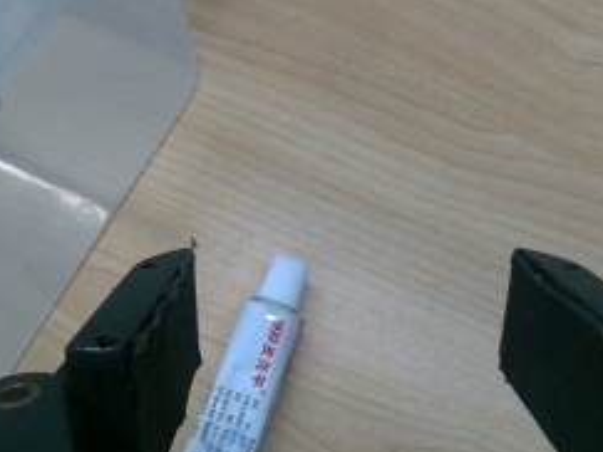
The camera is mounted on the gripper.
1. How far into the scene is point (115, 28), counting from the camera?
0.234 meters.
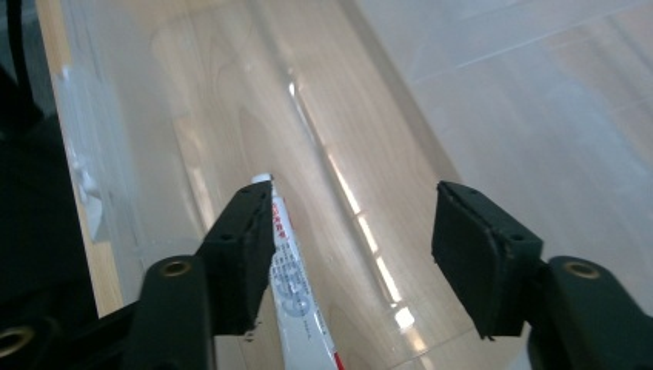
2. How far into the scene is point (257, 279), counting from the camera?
0.080 meters.
